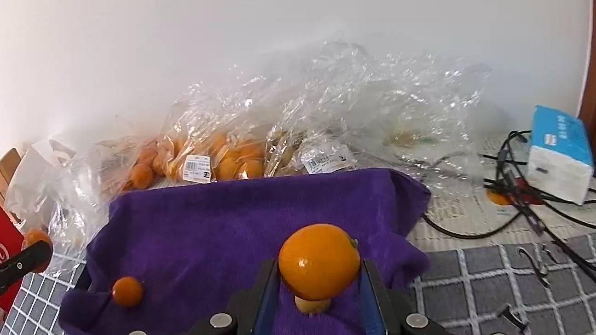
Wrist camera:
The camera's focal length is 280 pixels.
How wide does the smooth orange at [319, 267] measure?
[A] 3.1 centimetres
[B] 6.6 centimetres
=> A
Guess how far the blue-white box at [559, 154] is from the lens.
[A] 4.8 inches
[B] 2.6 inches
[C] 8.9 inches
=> C
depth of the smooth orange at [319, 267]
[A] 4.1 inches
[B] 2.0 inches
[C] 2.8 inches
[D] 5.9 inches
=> A
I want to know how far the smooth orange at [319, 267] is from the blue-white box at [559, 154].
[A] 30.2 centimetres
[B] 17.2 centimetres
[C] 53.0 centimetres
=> A
